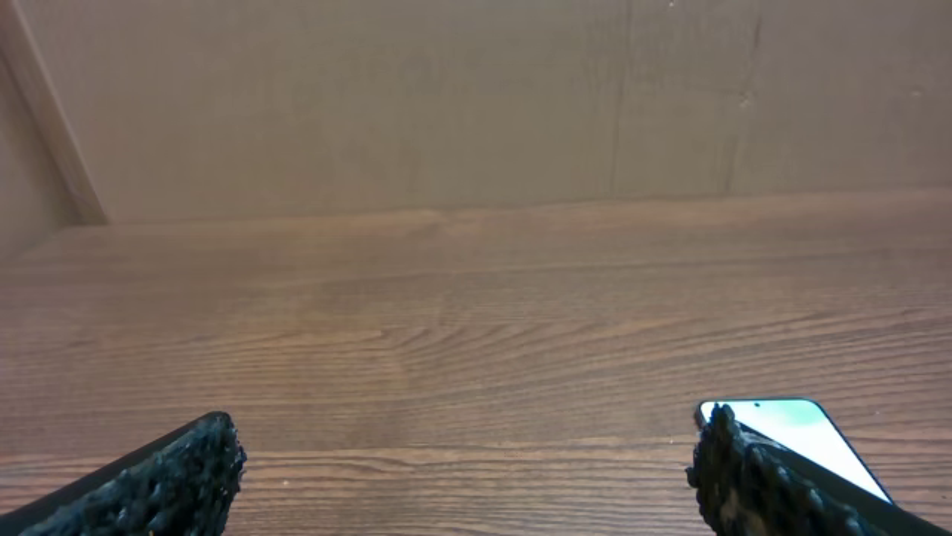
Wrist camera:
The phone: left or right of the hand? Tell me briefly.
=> The phone lies to the gripper's right.
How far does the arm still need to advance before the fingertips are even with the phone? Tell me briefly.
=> Looking down the gripper's axis, the fingertips are behind the phone by 14.9 cm.
